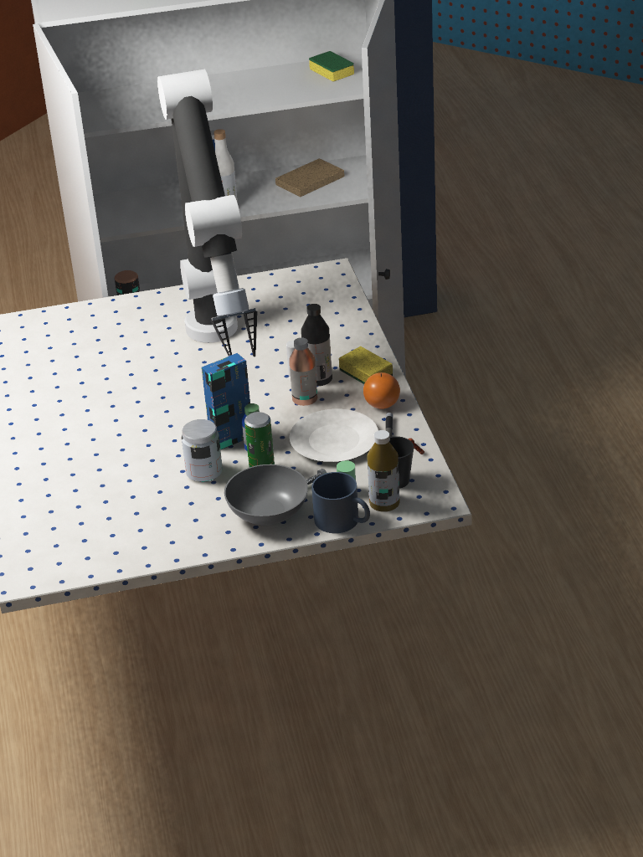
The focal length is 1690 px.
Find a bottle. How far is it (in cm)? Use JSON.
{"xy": [383, 474], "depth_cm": 332.2}
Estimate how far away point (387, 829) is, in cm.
363.7
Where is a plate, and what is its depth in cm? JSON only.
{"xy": [333, 435], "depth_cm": 358.9}
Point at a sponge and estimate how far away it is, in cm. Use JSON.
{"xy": [363, 364], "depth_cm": 374.8}
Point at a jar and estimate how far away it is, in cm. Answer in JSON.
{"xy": [202, 450], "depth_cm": 343.5}
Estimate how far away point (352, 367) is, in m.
3.751
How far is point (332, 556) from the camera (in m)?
4.381
